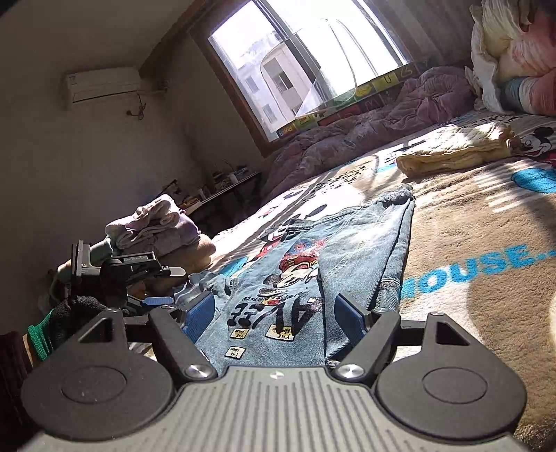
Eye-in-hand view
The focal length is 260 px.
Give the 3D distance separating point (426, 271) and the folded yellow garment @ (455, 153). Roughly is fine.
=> 33 cm
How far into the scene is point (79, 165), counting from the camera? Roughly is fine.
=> 155 cm
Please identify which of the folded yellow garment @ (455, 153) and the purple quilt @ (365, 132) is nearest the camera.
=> the folded yellow garment
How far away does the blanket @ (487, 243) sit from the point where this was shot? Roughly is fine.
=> 19 cm
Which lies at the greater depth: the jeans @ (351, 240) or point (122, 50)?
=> point (122, 50)
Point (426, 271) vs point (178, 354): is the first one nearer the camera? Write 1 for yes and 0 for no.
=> 0
